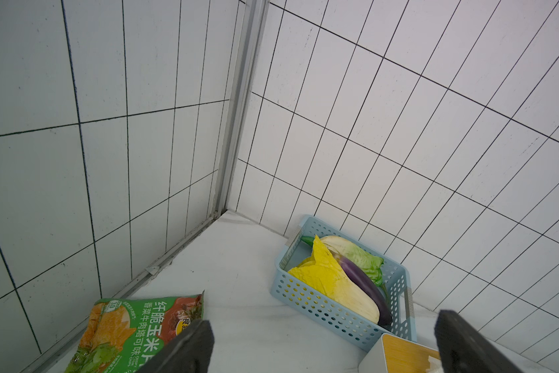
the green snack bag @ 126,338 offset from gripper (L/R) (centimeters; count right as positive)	-24.3
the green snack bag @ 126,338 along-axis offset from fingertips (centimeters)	12.3
